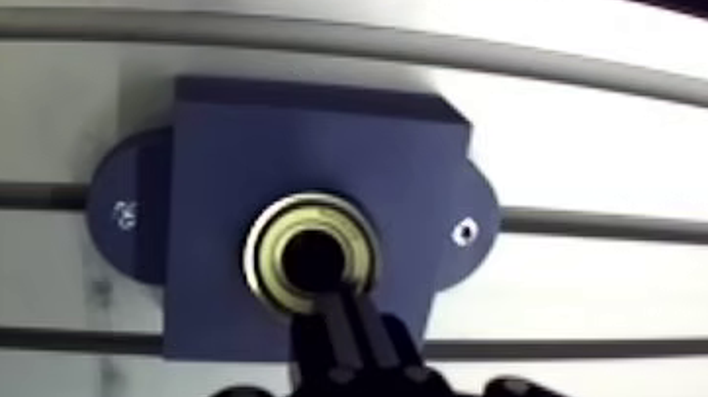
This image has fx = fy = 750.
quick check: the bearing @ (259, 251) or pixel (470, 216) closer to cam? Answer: bearing @ (259, 251)
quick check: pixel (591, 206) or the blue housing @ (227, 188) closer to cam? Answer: blue housing @ (227, 188)
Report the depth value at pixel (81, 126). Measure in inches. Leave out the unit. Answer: 7.6
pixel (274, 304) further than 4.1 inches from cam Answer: yes
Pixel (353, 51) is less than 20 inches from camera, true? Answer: yes
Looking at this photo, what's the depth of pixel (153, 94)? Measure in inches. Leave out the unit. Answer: 7.6
